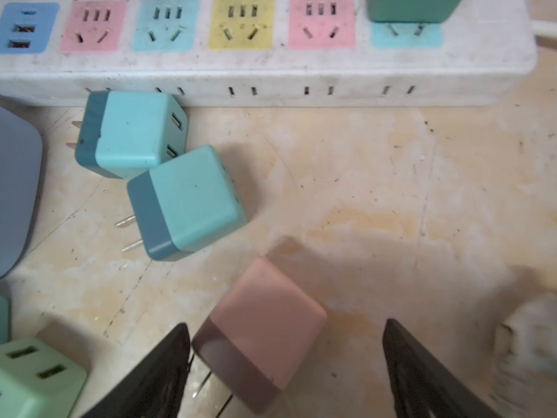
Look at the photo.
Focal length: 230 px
**Question:** Looking at this wrist camera image, in which direction, left or right, would the white corded plug at <542, 336> have to be shifted to sit in line with the gripper?
**Answer:** Left.

**Question:** Which way must the white power strip move to reach the white corded plug at <542, 336>, left or right?
**Answer:** Right.

**Question:** Given a maximum fingertip travel of 0.82 inches, is the pink plug at <260, 333> out of reach of the gripper? (Y/N)
**Answer:** N.

**Question:** Should the gripper be moved down or up in the picture so that it moves away from the white power strip?
**Answer:** Down.

